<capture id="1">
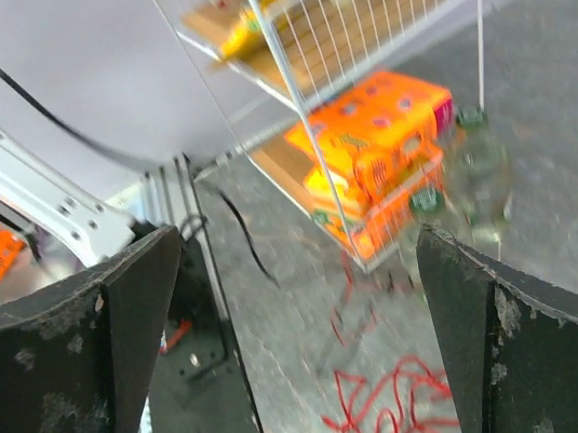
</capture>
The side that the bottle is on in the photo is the right.
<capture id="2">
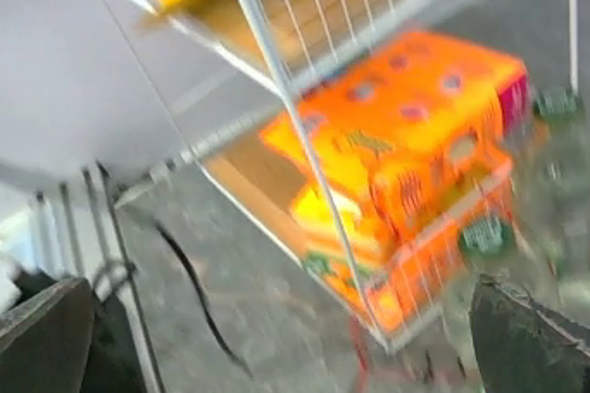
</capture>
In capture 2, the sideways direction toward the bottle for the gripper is right.
